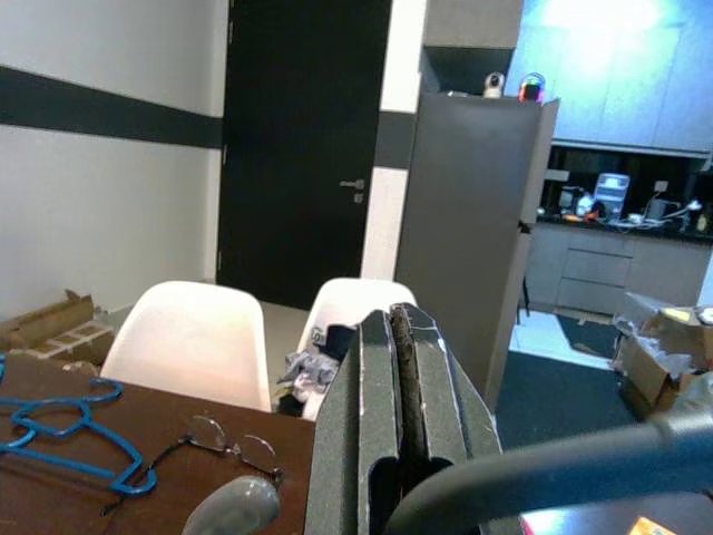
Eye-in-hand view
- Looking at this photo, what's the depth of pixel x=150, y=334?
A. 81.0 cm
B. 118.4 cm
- A
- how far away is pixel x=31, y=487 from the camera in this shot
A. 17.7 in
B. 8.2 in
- A
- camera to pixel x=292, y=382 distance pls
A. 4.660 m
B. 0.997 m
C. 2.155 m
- B
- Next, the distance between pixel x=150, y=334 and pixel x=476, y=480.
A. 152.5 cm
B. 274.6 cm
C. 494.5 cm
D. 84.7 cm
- D
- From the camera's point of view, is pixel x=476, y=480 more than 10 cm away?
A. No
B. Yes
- A
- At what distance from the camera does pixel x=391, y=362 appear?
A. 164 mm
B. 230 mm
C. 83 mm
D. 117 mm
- C
